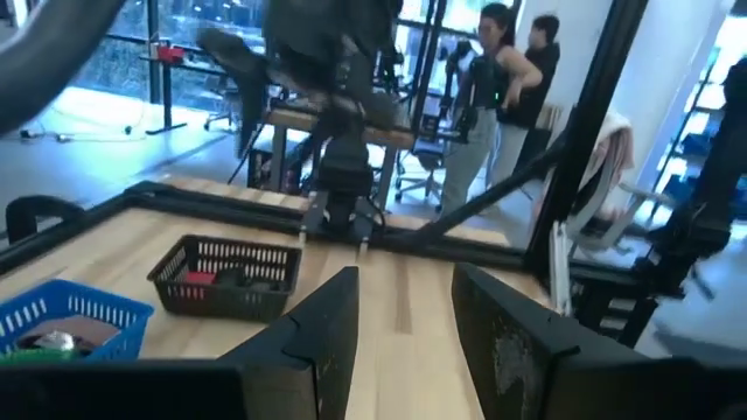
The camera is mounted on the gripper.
How far is the blue basket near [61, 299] displaced vertically from the end effector's aim, in the end effector frame in m? Use a full sentence.
In gripper coordinates, the vertical delta from the gripper's pointing axis to the blue basket is 0.143 m down.
How far must you still advance to be level with the blue basket in m? Use a full sentence.
Looking down the gripper's axis, the fingertips are behind the blue basket by 0.210 m.
Should the hand be moved left or right to match up with the blue basket? Use a full sentence.
The side of the gripper that the blue basket is on is the left.
